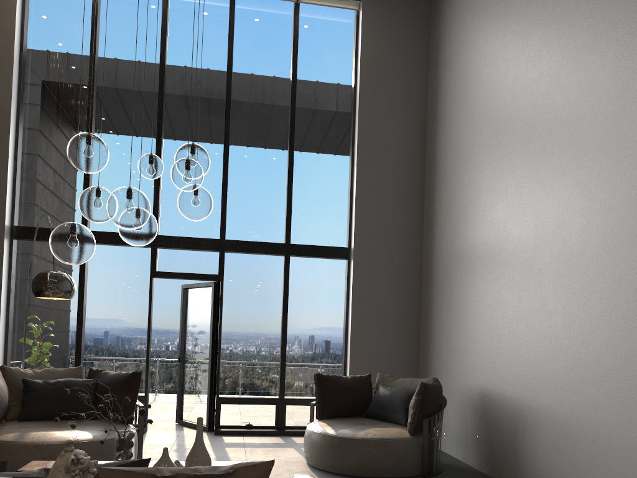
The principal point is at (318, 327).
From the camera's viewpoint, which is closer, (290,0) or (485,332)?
(485,332)

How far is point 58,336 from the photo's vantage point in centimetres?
686

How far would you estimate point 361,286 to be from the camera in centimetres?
721

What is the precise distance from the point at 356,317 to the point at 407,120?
2.76 m

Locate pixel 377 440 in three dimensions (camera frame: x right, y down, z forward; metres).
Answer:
(0.54, 1.03, 4.94)

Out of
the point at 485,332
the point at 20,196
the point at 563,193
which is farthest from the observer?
the point at 20,196

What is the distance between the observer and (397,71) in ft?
24.1

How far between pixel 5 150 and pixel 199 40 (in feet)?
9.30

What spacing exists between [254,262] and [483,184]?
3093 mm

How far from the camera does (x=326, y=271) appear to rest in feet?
24.3

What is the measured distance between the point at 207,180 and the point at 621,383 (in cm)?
552

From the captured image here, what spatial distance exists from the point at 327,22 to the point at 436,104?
1.96 meters

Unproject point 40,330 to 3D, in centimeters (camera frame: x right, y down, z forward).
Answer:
(-348, 4, 683)

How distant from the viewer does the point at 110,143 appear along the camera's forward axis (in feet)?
23.0

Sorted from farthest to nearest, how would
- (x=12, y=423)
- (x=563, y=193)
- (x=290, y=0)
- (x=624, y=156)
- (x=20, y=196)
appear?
(x=290, y=0), (x=20, y=196), (x=12, y=423), (x=563, y=193), (x=624, y=156)

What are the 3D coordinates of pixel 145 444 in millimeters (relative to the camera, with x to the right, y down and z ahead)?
(-1962, 1317, 6165)

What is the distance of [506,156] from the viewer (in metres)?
5.18

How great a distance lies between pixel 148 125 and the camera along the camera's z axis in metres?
7.08

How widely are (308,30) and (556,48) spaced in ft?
13.4

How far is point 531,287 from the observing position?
4638mm

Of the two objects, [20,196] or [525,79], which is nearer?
[525,79]

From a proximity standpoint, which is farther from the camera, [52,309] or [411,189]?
[411,189]

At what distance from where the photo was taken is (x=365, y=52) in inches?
287
